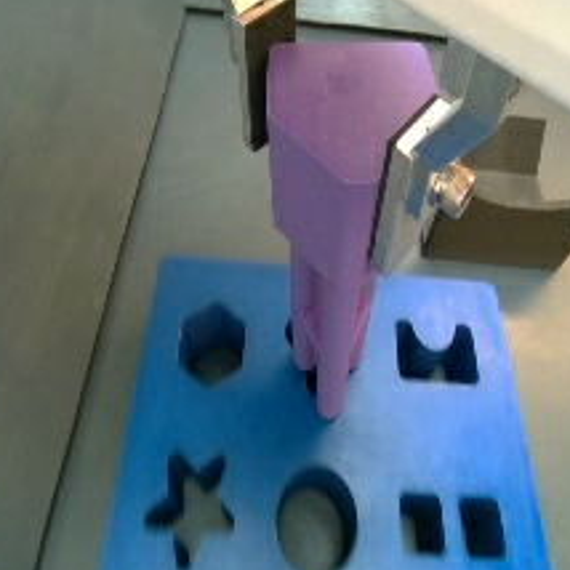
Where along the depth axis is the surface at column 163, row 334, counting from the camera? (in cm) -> Approximately 26.1 cm.
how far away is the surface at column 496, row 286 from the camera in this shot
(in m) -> Approximately 0.342 m.
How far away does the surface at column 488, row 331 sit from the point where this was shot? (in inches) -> Approximately 10.5 in.
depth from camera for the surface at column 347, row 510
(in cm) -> Approximately 24.2 cm.
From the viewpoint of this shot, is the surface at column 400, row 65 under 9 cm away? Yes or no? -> No.
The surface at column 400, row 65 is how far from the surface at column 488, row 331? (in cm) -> Approximately 17.9 cm.
